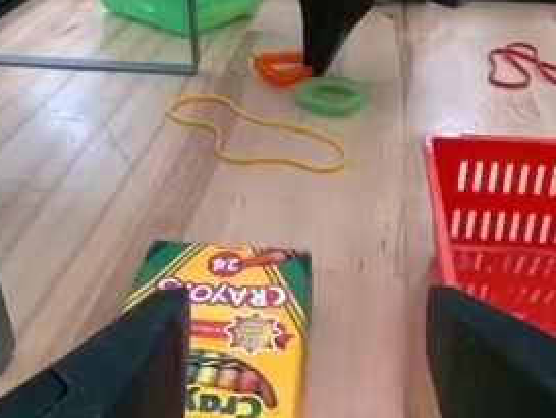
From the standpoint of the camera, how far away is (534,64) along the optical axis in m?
0.537

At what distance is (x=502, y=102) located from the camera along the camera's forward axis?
476mm

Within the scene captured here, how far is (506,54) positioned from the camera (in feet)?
1.811

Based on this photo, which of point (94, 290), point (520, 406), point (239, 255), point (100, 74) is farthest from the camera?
point (100, 74)

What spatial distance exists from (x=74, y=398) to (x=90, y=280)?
260 mm

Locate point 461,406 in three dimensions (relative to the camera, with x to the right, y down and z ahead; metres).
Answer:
(0.026, 0.028, 0.093)

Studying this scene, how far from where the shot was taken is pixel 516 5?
0.661 m

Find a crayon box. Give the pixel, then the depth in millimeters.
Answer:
(237, 351), 243 millimeters

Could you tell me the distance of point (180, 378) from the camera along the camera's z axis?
97 mm

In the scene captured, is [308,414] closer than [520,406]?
No

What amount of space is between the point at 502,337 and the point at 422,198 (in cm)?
29.5

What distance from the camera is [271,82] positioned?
506 millimetres

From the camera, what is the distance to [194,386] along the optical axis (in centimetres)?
23.0

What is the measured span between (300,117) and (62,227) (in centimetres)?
18.5

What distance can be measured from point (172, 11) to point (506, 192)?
1.214ft

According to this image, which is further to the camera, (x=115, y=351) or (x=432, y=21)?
(x=432, y=21)

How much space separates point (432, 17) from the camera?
0.629 m

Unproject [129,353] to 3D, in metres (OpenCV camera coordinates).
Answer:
(-0.018, 0.018, 0.079)
